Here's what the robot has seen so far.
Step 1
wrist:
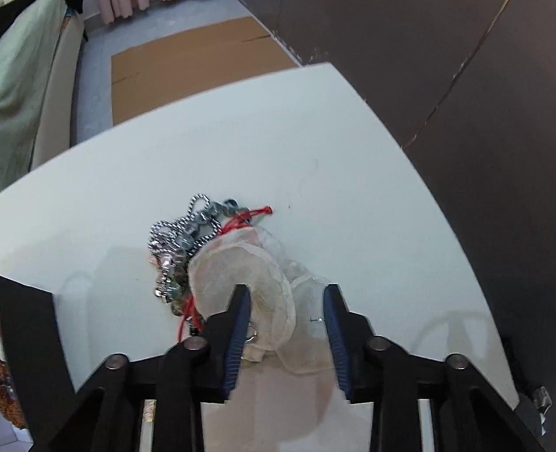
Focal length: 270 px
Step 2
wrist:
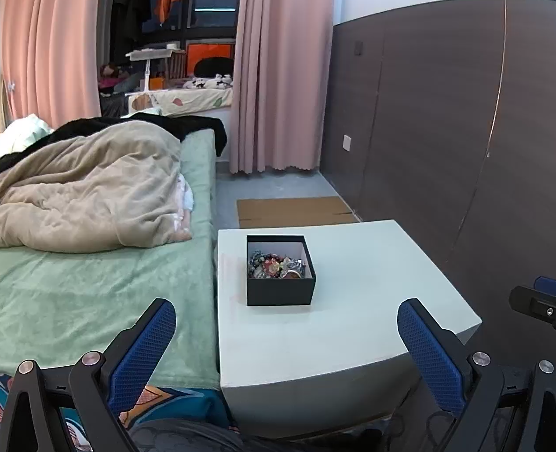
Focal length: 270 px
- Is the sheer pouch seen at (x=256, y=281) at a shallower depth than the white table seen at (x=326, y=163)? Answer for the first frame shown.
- yep
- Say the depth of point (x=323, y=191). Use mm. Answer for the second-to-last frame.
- The camera's distance to point (x=323, y=191) comes out to 180 millimetres.
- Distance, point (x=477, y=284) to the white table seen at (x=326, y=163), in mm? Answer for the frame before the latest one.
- A string stretched from point (x=477, y=284) to the white table seen at (x=326, y=163) would measure 149 millimetres.
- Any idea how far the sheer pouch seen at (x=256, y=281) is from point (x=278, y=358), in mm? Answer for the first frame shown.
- A string stretched from the sheer pouch seen at (x=256, y=281) to point (x=278, y=358) would measure 50 millimetres.
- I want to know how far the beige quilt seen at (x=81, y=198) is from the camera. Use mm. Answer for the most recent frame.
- The distance from the camera to the beige quilt seen at (x=81, y=198) is 571 millimetres.
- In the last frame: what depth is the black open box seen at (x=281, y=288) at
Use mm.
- From where the picture was taken, the black open box seen at (x=281, y=288) is about 405 millimetres away.
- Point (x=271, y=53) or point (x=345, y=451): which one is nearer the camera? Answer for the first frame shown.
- Checking point (x=271, y=53) against point (x=345, y=451), the one with less depth is point (x=345, y=451).
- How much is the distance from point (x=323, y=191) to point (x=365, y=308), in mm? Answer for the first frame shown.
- A straight line from point (x=323, y=191) to point (x=365, y=308) would be 81 millimetres long.
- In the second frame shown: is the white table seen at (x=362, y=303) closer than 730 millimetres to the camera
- yep
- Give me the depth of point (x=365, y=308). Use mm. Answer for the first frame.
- The range from the camera to point (x=365, y=308) is 154 millimetres.
